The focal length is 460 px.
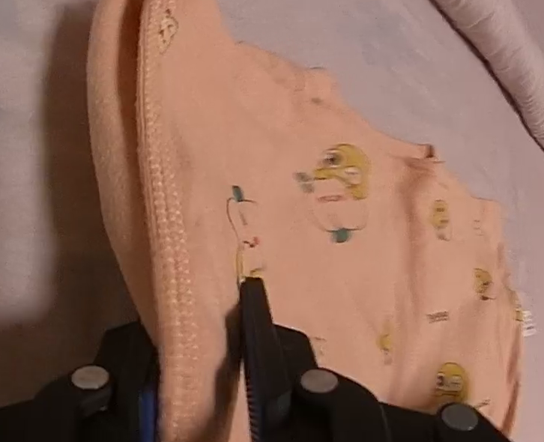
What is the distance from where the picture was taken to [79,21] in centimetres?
13.6

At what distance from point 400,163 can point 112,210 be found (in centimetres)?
17.7

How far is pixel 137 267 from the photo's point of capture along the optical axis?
0.100 meters

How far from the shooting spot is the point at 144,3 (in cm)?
11.9

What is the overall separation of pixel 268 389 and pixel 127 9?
10.9 centimetres

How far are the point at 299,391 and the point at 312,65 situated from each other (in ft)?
0.606

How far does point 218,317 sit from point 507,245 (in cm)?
38.0

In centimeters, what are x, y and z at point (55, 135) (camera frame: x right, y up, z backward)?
(-6.3, 2.4, -12.3)

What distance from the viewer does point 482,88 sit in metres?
0.452

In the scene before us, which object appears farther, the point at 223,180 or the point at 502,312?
the point at 502,312

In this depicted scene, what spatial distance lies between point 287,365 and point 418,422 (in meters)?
0.028

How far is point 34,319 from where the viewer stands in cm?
10.9

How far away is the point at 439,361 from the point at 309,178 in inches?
4.82

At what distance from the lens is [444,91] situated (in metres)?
0.362

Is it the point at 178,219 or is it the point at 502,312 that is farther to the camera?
the point at 502,312

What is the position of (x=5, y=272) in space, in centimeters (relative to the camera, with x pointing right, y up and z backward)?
(-6.9, -1.5, -10.6)

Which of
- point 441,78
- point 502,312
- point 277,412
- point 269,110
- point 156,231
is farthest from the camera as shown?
point 441,78

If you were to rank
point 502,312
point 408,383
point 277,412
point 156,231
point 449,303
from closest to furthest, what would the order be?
point 277,412 → point 156,231 → point 408,383 → point 449,303 → point 502,312

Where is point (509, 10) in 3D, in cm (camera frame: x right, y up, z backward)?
(26.0, 21.4, -40.8)

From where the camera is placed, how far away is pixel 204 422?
91 mm

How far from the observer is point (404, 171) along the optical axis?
0.794 ft

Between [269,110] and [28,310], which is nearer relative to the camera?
[28,310]

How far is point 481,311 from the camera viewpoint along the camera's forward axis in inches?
10.29
